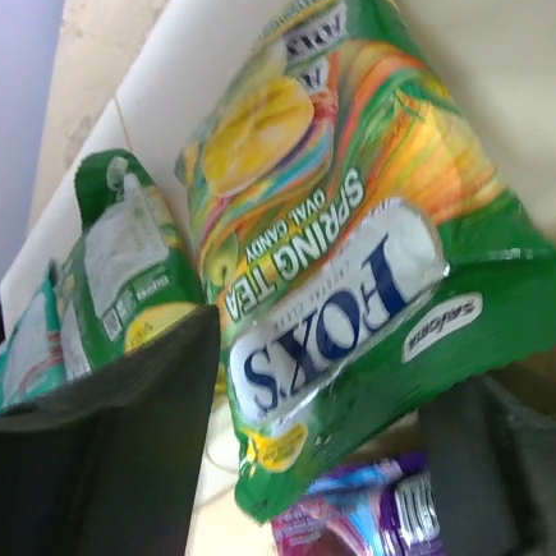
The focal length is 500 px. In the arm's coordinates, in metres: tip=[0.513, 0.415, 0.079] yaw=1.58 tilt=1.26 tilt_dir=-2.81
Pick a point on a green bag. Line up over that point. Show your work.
Green bag: at (334, 237)
Spot straight below the gripper: (313, 317)
Gap right in the picture ≈ 0.017 m
Gap up in the picture ≈ 0.020 m
Picture right, in the arm's axes = (cos(yaw), sin(yaw)) = (cos(1.58), sin(1.58)) = (-0.009, 1.000)
Picture up, in the arm's axes = (-sin(yaw), cos(yaw)) = (-1.000, -0.009)
Move = gap right × picture right + gap up × picture up = 0.017 × (-0.009, 1.000) + 0.020 × (-1.000, -0.009) = (-0.020, 0.017) m
Goal = tip + move = (0.513, 0.415) + (-0.020, 0.017) = (0.493, 0.432) m
Distance to move = √((-0.020)² + 0.017²) = 0.026 m
Lined up before moving (within 0.02 m)? 0.026 ≥ 0.02, so no
